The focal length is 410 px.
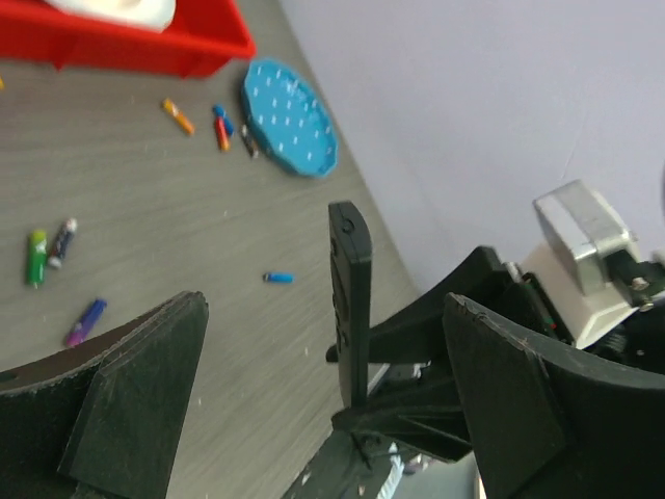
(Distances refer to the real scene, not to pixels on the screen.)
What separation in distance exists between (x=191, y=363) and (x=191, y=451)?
0.878 feet

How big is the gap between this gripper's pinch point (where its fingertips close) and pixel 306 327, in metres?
0.376

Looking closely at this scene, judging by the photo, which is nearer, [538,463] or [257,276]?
[538,463]

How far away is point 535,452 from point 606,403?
1.10 inches

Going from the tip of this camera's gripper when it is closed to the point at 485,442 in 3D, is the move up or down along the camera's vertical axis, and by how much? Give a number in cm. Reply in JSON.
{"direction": "down", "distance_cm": 3.4}

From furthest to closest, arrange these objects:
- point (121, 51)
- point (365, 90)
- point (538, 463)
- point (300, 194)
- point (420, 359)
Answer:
point (365, 90)
point (300, 194)
point (121, 51)
point (420, 359)
point (538, 463)

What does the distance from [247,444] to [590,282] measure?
0.338 metres

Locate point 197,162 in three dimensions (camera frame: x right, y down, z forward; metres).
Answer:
(-0.156, -0.103, 0.469)

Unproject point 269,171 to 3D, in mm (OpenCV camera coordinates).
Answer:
(-89, -112, 567)

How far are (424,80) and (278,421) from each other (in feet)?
1.994

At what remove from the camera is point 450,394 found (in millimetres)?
209

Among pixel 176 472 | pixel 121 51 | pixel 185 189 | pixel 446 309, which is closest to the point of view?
pixel 446 309

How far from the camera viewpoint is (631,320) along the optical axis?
22.6 cm

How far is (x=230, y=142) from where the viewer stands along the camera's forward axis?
522mm

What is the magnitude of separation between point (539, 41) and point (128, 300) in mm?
683

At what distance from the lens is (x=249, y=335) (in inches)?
17.41

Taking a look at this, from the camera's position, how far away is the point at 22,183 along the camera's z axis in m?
0.318

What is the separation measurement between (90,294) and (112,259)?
38 mm

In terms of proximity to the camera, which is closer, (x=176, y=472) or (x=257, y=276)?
(x=176, y=472)

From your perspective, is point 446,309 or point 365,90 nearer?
point 446,309

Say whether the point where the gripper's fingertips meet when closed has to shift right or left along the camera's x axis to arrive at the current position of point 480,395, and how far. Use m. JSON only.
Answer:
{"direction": "right", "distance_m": 0.045}

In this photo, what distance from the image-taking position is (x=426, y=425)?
0.224 meters

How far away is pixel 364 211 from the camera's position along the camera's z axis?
743 millimetres

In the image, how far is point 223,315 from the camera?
1.393 feet

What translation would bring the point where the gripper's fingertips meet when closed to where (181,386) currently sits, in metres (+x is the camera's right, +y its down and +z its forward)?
(-0.043, 0.022, -0.027)

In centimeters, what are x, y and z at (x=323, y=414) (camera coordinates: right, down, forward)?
(-1.2, 19.4, 48.7)

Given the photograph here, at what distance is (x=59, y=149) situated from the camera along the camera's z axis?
35.0cm
